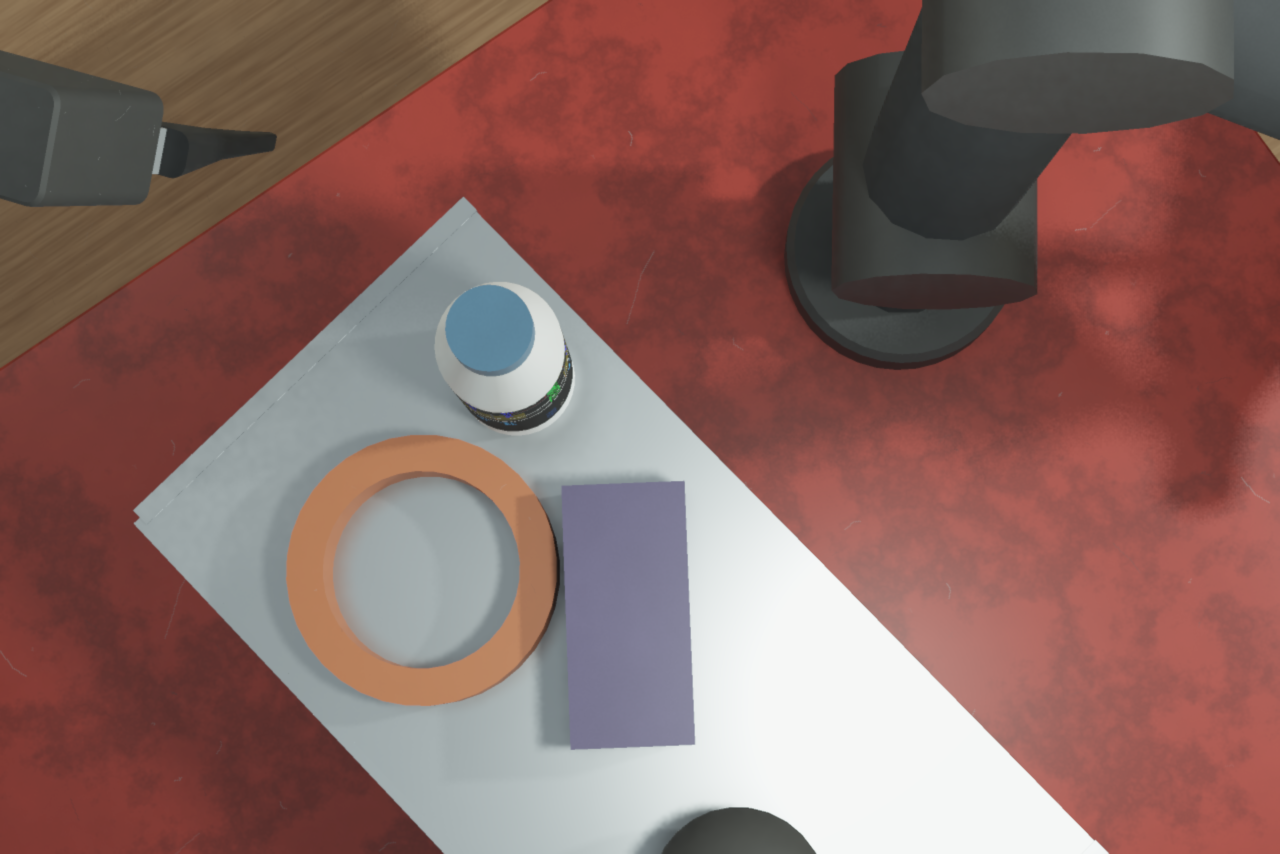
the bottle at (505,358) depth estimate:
74 cm
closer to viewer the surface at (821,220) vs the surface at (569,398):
the surface at (569,398)
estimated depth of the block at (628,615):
82 cm
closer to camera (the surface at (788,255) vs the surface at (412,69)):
the surface at (788,255)
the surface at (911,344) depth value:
115 cm
